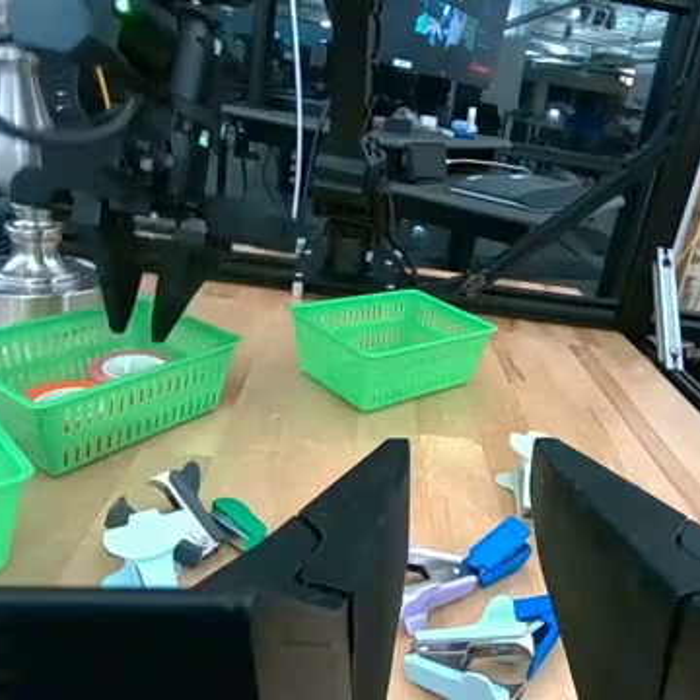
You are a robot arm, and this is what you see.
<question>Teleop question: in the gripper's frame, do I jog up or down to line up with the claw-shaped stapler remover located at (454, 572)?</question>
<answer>down</answer>
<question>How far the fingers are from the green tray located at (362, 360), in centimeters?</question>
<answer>37.5 centimeters</answer>
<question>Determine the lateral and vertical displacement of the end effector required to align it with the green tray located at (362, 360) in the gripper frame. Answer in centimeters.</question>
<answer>4.7 centimeters to the left, 11.2 centimeters down</answer>
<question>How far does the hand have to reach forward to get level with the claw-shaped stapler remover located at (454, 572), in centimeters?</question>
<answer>17.7 centimeters</answer>
